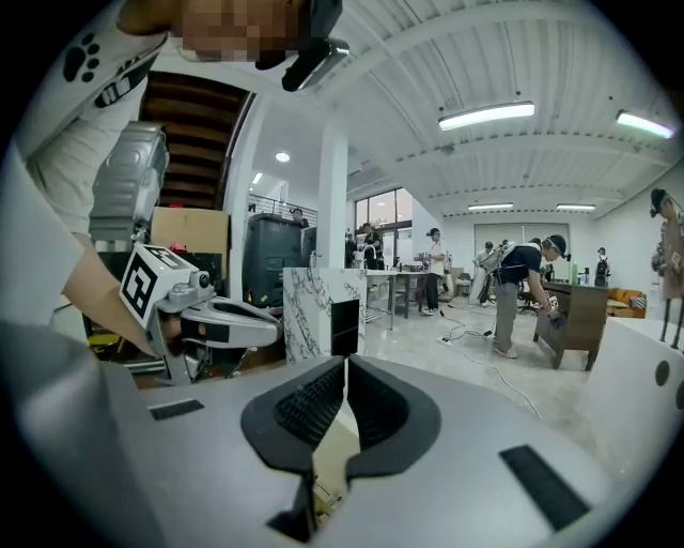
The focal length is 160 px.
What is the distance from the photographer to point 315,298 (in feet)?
3.077

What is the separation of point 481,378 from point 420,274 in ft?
7.068

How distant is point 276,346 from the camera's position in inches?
50.31

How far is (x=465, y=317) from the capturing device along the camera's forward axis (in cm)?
258.7

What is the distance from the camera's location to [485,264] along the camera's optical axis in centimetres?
132.9

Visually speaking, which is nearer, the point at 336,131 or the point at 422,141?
the point at 336,131

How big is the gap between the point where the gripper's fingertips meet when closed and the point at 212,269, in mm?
711

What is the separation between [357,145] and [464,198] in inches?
125.05

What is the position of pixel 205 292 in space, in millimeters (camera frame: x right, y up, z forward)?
(-175, -20, 165)

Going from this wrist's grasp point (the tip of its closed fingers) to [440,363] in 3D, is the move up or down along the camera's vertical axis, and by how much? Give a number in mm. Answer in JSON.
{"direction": "down", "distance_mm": 741}

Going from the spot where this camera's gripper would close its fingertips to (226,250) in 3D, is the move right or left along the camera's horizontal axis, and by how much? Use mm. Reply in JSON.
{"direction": "left", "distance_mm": 883}

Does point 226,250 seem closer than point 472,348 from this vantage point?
Yes

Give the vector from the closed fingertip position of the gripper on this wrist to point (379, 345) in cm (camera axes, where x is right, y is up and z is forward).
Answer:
(37.7, -70.0, 157.7)

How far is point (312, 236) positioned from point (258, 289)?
98.2 centimetres

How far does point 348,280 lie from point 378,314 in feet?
4.171

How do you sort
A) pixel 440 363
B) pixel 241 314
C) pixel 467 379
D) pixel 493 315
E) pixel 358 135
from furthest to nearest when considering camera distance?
pixel 493 315 > pixel 358 135 > pixel 440 363 > pixel 467 379 > pixel 241 314

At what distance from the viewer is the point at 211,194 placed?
199.3cm

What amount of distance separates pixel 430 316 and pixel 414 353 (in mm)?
1549

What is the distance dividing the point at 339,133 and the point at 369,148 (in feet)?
2.829

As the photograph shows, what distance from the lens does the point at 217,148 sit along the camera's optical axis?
5.106ft

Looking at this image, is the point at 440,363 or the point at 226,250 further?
the point at 440,363

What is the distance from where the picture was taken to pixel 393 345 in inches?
66.17

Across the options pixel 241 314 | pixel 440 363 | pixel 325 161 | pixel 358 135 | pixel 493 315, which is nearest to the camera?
pixel 241 314

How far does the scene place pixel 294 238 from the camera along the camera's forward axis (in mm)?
1744

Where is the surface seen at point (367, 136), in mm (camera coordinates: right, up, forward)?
(338, 2258, 2135)

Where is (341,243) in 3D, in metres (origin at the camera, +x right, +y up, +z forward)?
(-0.051, 0.358, 1.749)

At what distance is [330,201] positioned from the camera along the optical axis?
5.310ft
